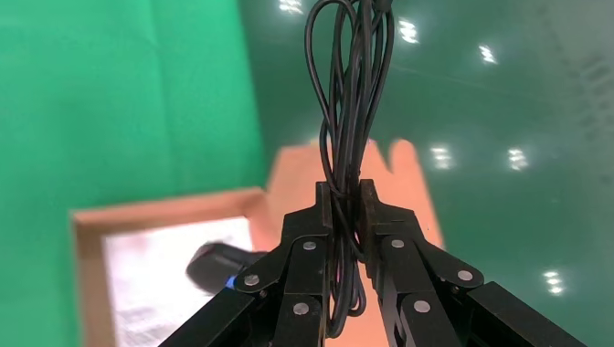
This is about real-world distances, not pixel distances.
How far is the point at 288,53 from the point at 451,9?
39.9 cm

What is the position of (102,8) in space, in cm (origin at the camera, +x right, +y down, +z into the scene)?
(-23.1, -18.7, 46.5)

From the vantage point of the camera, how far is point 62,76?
416mm

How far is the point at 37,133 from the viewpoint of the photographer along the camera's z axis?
38.6 centimetres

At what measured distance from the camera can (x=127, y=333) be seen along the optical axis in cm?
36.3

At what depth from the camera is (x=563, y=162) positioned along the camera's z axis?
0.787m

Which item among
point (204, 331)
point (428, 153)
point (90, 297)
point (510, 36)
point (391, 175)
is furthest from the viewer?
point (510, 36)

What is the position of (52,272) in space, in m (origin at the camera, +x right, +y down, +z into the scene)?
(-0.224, 0.088, 0.353)

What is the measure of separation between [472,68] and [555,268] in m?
0.387

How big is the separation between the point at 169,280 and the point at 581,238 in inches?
28.81

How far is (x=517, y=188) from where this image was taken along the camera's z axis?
680 millimetres

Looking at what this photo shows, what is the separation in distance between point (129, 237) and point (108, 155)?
0.087 meters

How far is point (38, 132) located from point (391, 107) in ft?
1.465

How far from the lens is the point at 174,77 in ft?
1.571

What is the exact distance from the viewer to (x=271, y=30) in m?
0.586

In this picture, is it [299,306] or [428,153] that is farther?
[428,153]

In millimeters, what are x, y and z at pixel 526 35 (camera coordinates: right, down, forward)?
(502, -316, 900)

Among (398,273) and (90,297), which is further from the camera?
(90,297)

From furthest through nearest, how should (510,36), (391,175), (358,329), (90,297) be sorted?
1. (510,36)
2. (391,175)
3. (358,329)
4. (90,297)

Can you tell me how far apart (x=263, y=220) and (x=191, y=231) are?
0.077 metres

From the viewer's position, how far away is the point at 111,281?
14.60 inches

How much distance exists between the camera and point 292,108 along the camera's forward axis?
55.5 centimetres

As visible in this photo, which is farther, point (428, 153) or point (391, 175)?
point (428, 153)
